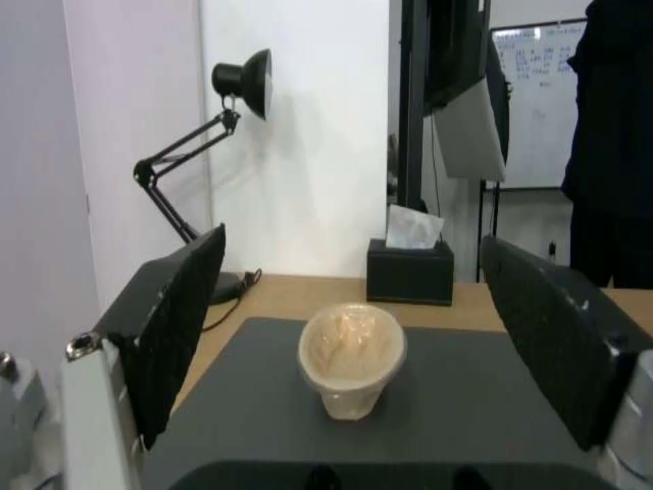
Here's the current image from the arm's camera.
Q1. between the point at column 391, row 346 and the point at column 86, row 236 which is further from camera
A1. point at column 86, row 236

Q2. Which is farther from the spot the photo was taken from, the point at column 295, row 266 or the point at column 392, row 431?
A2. point at column 295, row 266

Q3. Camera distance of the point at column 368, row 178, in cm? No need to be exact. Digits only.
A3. 93

